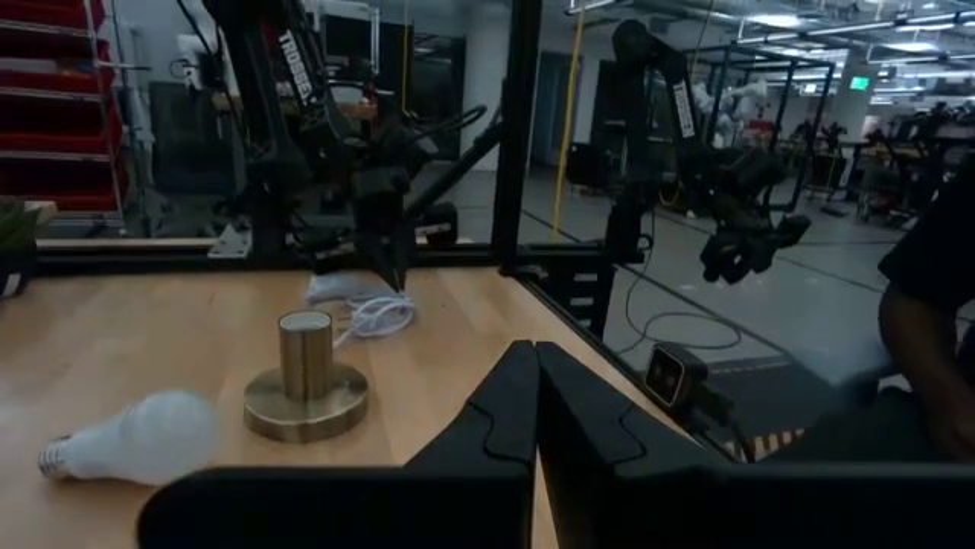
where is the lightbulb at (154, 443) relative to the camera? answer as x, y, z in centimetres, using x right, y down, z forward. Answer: (-20.3, 9.8, 29.4)
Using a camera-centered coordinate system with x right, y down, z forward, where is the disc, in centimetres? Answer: (-15.1, 10.2, 35.9)
